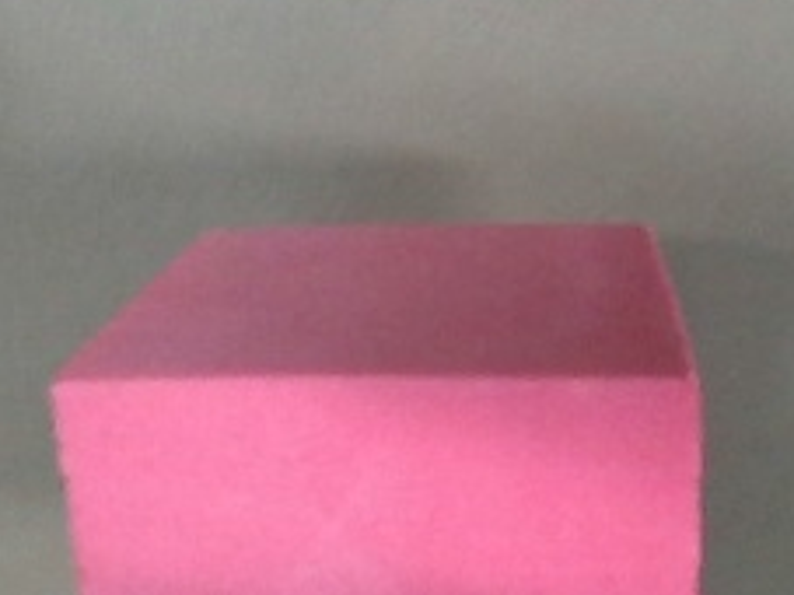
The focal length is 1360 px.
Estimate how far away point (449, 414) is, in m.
0.12
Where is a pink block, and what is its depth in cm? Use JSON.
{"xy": [386, 463], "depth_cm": 12.5}
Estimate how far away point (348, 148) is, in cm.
22.1
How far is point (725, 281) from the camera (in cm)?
22.5
